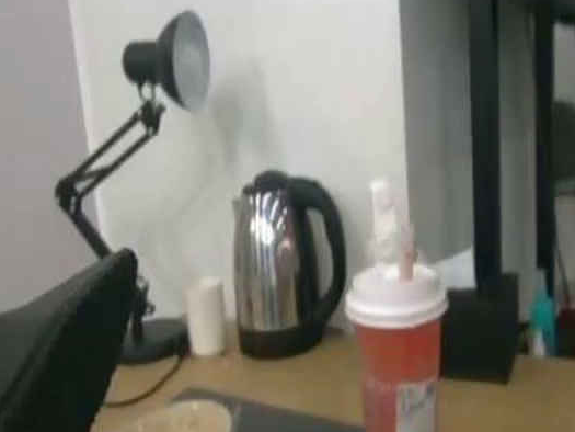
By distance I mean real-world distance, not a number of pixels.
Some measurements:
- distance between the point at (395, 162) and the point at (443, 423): 0.35 m
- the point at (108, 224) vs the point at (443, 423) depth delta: 0.71 m
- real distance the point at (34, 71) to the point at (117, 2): 0.25 m
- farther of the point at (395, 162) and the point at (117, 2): the point at (117, 2)
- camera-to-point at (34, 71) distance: 1.29 m
